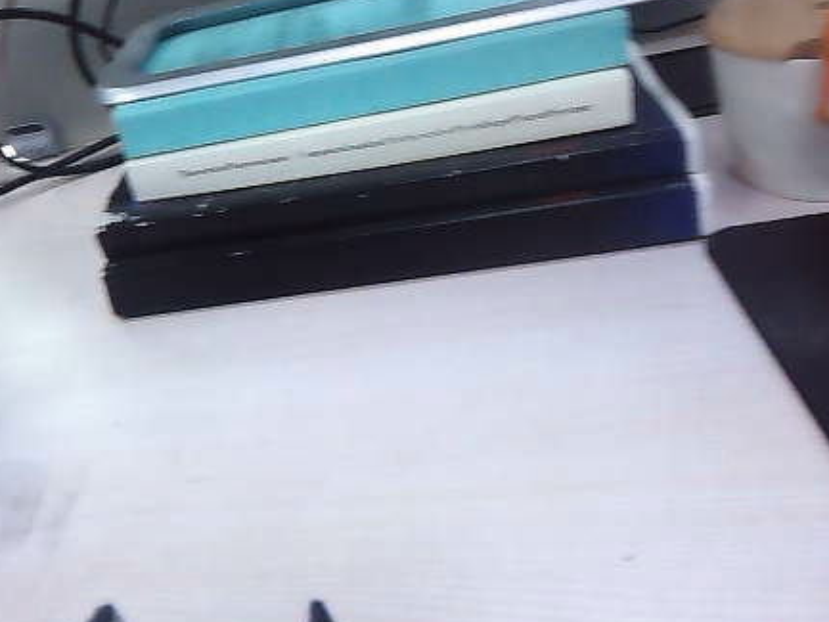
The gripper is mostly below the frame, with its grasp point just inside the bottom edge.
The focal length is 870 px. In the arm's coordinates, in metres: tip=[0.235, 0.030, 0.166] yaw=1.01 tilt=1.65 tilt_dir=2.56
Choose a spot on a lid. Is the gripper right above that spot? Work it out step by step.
Lid: at (772, 22)
Where the gripper would land: below the image
Error right in the image ~ 0.210 m
Error up in the image ~ 0.340 m
Image right, in the arm's axes = (cos(yaw), sin(yaw)) = (cos(1.01), sin(1.01)) = (0.532, 0.847)
Image up, in the arm's axes = (-sin(yaw), cos(yaw)) = (-0.847, 0.532)
Move = error right * image right + error up * image up = 0.210 * (0.532, 0.847) + 0.340 * (-0.847, 0.532) = (-0.176, 0.359) m
Goal = tip + move = (0.235, 0.030) + (-0.176, 0.359) = (0.059, 0.389) m
Distance to move = sqrt((-0.176)**2 + 0.359**2) = 0.400 m
Lined up (within 0.02 m)? 0.400 >= 0.02, so no
